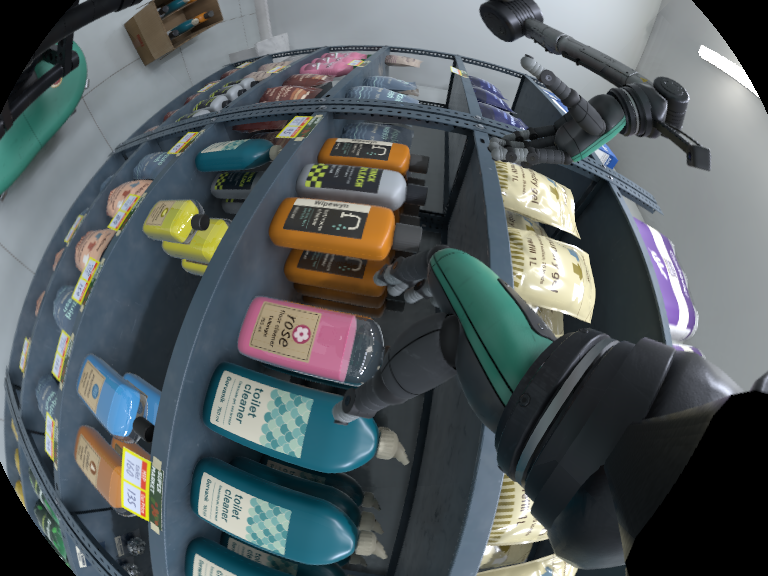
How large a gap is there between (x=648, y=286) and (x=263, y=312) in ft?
2.208

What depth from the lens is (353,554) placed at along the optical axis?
305 millimetres

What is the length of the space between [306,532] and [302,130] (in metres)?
0.606

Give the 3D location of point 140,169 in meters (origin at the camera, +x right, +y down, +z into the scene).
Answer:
(-0.745, -0.363, 0.458)

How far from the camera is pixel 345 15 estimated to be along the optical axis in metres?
0.946

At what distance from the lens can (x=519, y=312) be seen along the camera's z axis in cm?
8.5

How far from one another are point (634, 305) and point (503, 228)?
368 millimetres

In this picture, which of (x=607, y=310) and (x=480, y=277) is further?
(x=607, y=310)

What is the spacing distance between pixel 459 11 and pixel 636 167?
1.492 m

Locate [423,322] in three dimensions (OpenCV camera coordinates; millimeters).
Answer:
(16, 14, 104)

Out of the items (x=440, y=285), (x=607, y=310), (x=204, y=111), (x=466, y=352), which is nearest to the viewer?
(x=466, y=352)

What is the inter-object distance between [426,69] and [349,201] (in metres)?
1.637

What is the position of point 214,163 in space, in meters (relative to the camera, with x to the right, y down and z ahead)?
(-0.388, -0.285, 0.442)

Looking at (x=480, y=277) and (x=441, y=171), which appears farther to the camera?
(x=441, y=171)

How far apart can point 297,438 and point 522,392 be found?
0.241m

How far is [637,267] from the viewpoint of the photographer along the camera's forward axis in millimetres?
332

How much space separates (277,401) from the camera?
9.40 inches

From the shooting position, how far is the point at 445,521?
224 mm

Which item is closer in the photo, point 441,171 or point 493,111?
point 493,111

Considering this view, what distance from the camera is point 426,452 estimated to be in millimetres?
437

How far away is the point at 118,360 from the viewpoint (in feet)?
0.987

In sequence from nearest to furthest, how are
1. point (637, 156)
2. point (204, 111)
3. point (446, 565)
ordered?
point (446, 565) < point (204, 111) < point (637, 156)

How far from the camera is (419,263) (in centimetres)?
15.2
